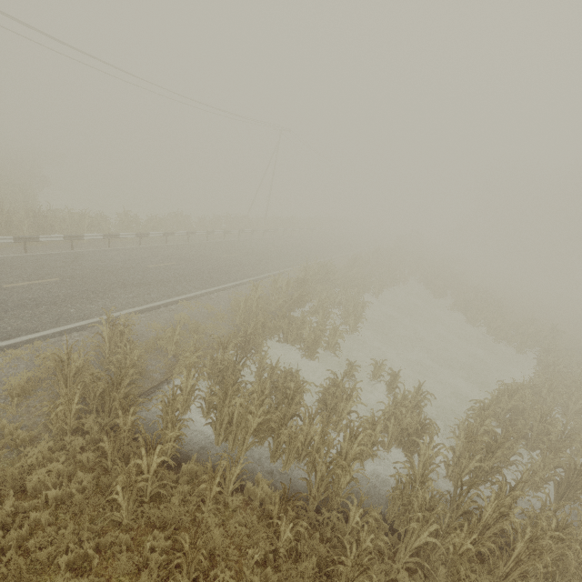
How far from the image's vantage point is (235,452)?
737 centimetres

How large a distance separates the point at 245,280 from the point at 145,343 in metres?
8.43

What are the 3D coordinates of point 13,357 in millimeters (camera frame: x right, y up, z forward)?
(-7734, -1861, 8102)

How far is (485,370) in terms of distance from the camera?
52.5 feet

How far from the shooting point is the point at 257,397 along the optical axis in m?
6.93

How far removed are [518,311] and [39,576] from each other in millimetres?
33540

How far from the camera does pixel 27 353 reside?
835 centimetres

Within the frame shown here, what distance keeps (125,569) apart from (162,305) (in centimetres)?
925

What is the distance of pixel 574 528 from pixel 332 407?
5462mm

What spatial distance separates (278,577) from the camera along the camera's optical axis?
4.87 m

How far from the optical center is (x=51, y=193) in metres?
29.6

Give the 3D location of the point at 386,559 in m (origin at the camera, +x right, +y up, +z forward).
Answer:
(1.84, -5.19, 5.62)

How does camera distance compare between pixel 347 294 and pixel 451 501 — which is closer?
pixel 451 501

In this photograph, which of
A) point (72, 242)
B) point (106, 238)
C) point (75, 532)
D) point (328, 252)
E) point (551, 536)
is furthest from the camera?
point (328, 252)

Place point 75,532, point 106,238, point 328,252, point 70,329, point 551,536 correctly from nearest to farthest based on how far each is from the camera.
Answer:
point 75,532 → point 551,536 → point 70,329 → point 106,238 → point 328,252

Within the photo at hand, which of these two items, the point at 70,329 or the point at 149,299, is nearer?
the point at 70,329

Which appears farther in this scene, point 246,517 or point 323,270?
point 323,270

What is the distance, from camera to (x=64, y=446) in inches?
250

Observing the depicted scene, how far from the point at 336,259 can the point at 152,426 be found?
24.2 meters
